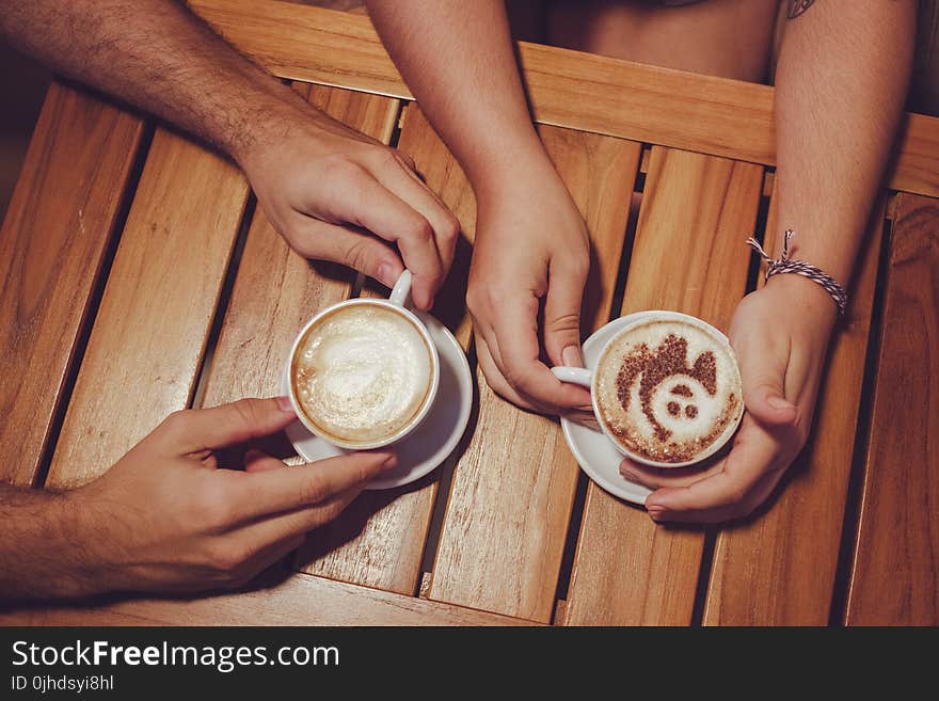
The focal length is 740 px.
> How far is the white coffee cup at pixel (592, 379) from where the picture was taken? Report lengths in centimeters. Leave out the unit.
46.0
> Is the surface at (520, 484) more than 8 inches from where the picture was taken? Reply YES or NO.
YES
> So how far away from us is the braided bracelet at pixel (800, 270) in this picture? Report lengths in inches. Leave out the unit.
19.4
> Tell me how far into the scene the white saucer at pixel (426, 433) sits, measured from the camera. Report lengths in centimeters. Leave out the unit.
49.8
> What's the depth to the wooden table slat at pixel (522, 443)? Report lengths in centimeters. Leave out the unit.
50.3
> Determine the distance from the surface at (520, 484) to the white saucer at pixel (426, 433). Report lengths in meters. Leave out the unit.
0.072
